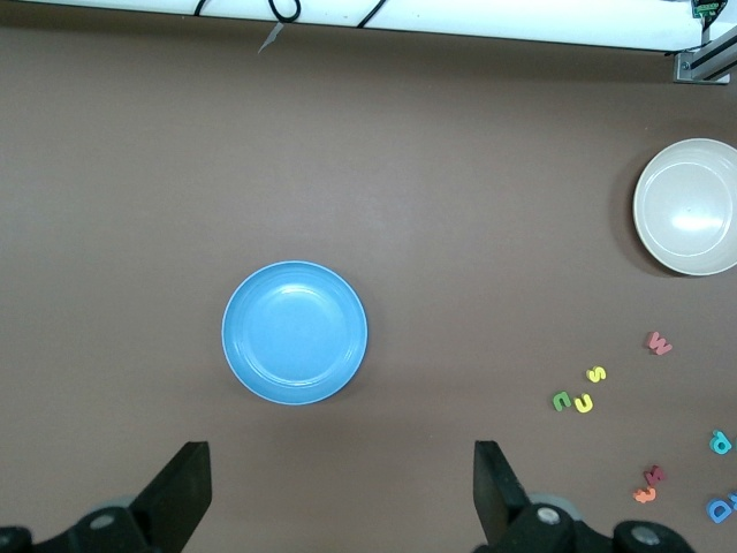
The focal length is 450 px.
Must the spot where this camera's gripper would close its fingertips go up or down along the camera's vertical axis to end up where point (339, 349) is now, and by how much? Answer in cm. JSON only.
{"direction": "down", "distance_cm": 3.3}

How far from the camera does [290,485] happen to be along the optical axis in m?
0.633

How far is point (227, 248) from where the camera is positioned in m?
0.627

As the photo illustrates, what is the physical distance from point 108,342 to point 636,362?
2.502 feet

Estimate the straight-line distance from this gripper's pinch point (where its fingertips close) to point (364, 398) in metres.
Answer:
0.485

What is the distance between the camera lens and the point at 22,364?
0.614 metres

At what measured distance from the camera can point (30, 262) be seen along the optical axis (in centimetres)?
61.4

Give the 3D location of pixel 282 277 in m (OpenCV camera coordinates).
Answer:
(-0.125, -0.006, 0.623)

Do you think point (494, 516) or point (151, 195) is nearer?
point (494, 516)

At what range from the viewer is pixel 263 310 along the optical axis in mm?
624

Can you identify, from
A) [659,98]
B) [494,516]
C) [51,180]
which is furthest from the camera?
[659,98]

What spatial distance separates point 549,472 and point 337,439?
0.316 meters

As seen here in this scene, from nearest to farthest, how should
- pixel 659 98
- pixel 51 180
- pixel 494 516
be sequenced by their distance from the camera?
pixel 494 516 < pixel 51 180 < pixel 659 98

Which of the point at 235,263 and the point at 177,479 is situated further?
the point at 235,263

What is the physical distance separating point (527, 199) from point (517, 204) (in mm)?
17

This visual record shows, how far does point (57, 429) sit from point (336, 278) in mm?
444

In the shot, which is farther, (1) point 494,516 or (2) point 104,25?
(2) point 104,25

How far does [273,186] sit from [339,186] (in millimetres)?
93

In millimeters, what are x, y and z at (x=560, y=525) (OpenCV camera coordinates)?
(42, 55, 100)

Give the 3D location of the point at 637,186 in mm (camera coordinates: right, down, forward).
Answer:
(384, -138, 641)

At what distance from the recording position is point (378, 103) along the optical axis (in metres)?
0.636

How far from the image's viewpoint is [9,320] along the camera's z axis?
61.3cm

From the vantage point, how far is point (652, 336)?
2.146 feet

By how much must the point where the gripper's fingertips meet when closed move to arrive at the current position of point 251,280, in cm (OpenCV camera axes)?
(-15.4, -6.4, 44.7)

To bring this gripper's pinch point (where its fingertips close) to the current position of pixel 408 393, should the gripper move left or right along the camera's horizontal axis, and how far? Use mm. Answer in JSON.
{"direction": "right", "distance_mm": 62}

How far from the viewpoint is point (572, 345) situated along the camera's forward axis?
2.143 feet

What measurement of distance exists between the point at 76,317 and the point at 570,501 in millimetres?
758
